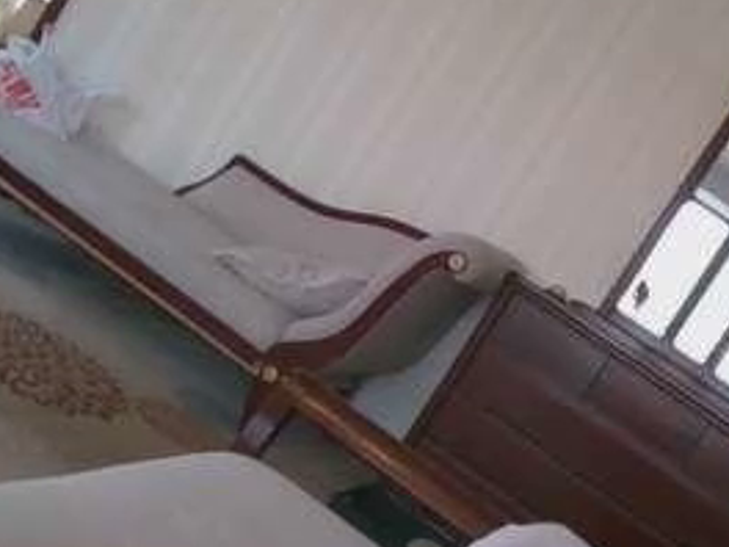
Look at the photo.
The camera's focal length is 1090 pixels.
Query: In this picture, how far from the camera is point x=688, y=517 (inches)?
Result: 122.4 inches
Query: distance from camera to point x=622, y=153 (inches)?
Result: 146.7 inches
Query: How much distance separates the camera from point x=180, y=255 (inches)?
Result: 134.1 inches
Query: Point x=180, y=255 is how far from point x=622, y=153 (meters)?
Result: 1.509 meters
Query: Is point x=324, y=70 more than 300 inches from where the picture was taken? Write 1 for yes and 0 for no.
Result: 0
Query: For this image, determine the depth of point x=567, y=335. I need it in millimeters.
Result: 3276 millimeters
